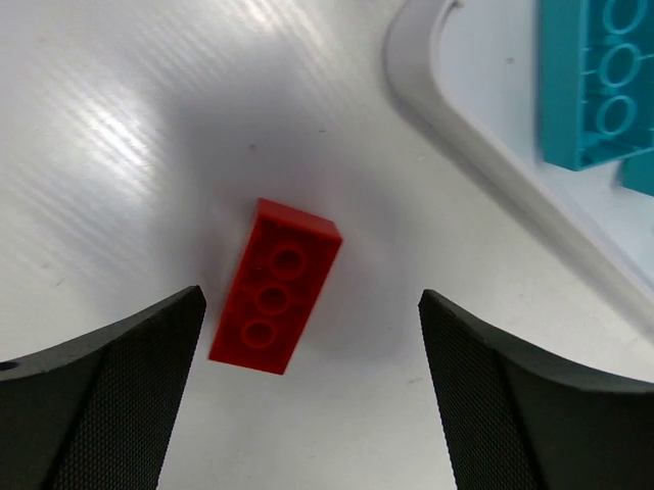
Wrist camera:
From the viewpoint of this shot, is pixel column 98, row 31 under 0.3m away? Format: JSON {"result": true}
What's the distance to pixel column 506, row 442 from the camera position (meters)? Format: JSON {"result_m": 0.078}
